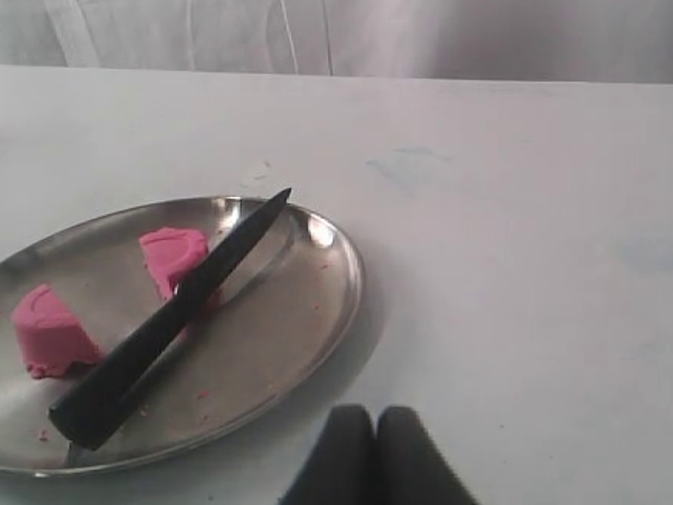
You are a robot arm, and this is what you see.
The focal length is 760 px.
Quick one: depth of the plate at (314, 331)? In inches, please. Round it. 16
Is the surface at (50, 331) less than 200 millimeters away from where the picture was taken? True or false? False
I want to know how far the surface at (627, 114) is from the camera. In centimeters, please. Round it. 63
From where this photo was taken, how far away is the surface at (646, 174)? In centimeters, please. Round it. 54
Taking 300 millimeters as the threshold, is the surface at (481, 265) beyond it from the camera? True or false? True
